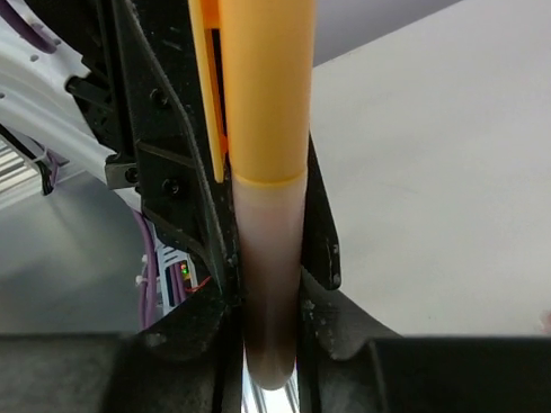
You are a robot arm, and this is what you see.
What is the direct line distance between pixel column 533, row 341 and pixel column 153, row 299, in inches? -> about 19.8 in
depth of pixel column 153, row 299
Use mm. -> about 502 mm
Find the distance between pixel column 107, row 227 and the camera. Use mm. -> about 599 mm
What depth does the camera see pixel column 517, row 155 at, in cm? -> about 46.5 cm
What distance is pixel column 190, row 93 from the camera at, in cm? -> about 10.8 cm
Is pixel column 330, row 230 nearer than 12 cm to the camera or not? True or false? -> true
